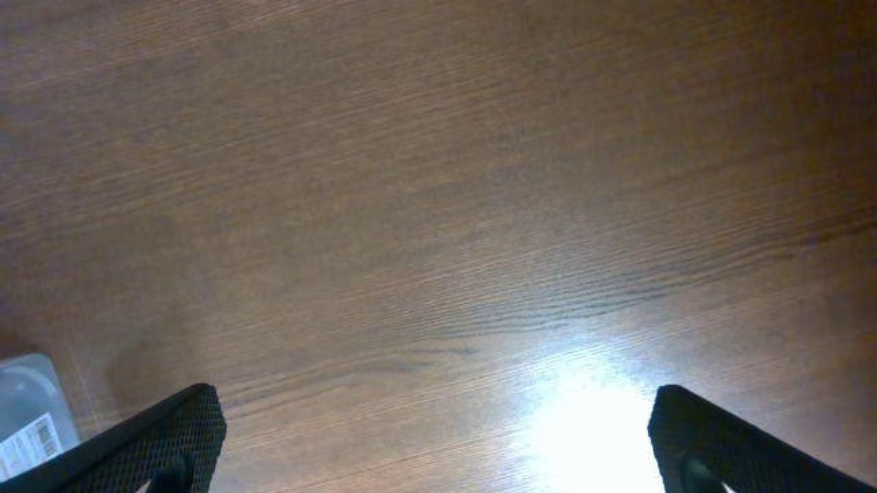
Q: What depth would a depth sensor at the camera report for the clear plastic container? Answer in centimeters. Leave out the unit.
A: 30.5
